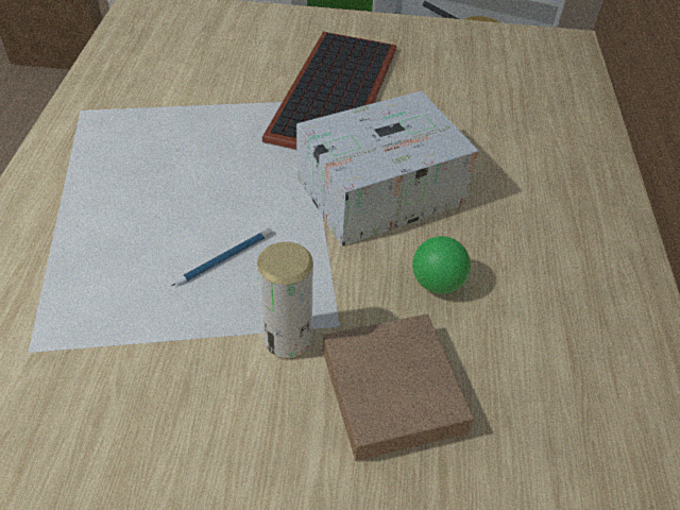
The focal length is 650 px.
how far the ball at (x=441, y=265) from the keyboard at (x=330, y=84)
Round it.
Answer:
I get 0.42 m.
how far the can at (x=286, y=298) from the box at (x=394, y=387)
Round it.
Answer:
I get 0.14 m.
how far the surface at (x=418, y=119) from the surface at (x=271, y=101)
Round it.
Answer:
I get 0.27 m.
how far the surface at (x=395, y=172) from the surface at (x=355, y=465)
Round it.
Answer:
I get 0.33 m.
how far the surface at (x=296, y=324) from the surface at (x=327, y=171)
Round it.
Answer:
I get 0.21 m.
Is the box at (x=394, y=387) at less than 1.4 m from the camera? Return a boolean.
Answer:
True
